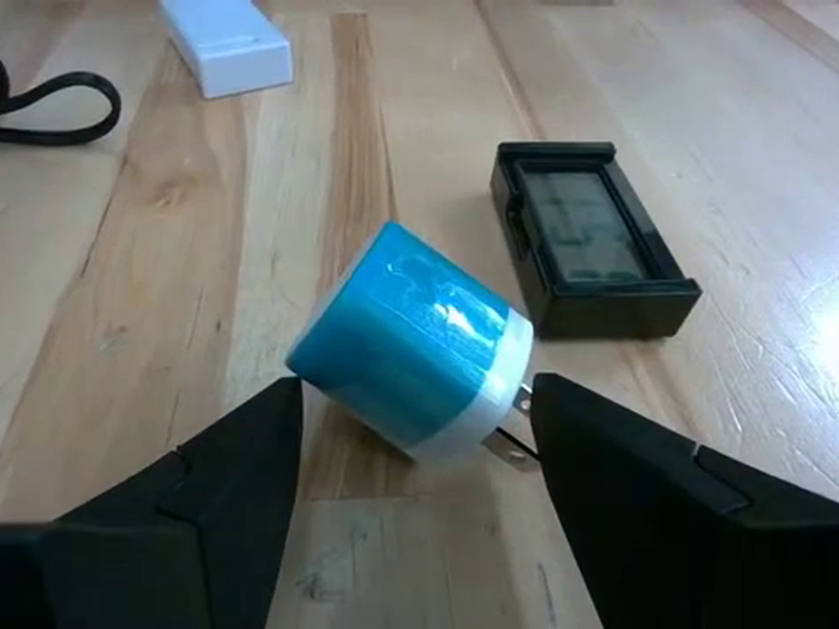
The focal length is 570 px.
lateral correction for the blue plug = left by 0.005 m
